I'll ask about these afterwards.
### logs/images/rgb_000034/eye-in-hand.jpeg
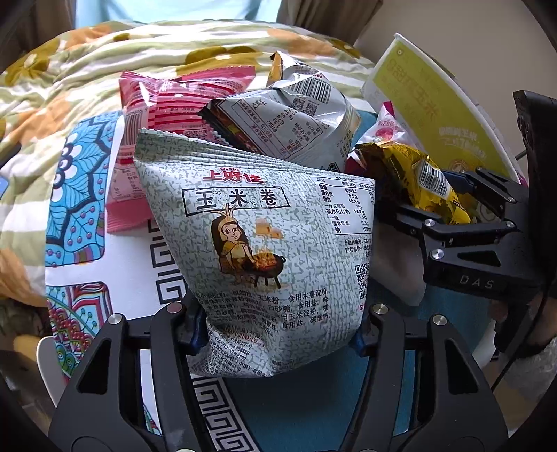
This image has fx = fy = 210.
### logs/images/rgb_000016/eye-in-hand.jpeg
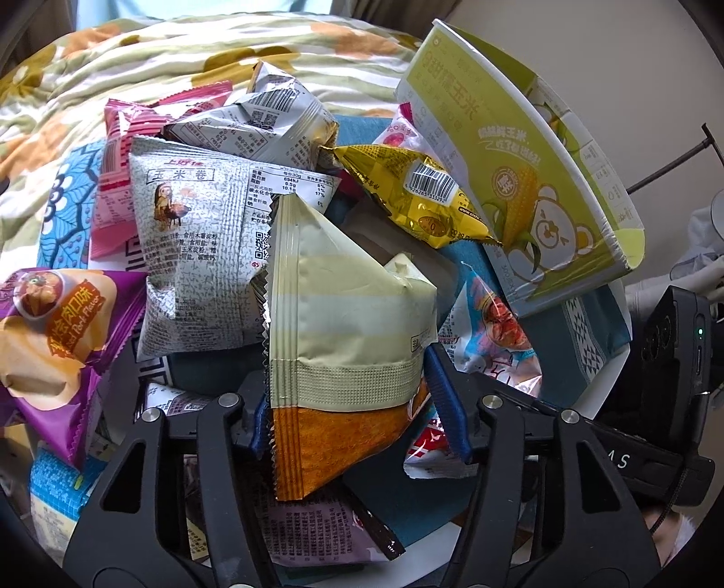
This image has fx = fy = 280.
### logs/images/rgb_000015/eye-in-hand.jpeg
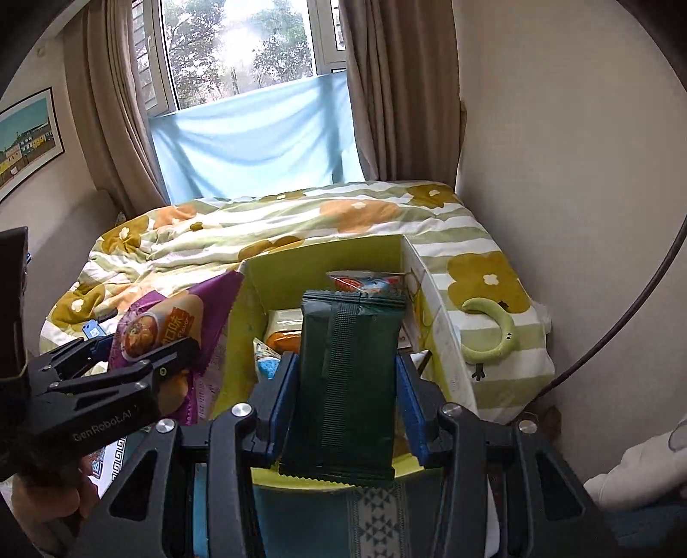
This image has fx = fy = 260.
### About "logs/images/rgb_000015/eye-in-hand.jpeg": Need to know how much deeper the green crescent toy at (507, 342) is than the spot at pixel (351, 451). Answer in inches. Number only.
15.5

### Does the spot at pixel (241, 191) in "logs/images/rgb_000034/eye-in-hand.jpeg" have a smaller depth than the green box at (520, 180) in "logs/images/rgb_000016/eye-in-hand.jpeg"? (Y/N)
Y

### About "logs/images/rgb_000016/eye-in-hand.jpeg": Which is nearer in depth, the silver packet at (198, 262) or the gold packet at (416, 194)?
silver packet

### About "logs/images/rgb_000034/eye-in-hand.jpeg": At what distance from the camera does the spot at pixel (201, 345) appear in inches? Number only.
2.7

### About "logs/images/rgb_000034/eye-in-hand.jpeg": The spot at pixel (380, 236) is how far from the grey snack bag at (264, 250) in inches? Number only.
4.4

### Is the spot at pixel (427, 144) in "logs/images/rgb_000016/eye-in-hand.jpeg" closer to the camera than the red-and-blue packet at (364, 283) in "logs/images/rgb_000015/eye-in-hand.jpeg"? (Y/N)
Y

